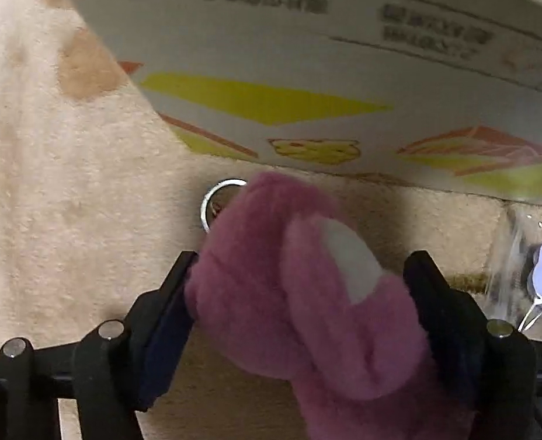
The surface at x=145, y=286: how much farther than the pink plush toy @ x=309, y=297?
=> 5.6 cm
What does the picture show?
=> A soft pink toy is between the dark fingers of a gripper, in front of a printed box-like object on a tan surface.
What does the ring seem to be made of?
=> Shiny metal
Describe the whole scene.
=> A pink plush toy with a pale patch and a metal ring sits between two dark gripper fingers. Behind it is a pale printed surface with yellow and reddish shapes, like the side of a box. Everything rests on a tan, stained surface, with a clear plastic item partly visible at the right edge.
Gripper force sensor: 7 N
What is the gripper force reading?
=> 7 N
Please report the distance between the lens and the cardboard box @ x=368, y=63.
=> 5.0 cm
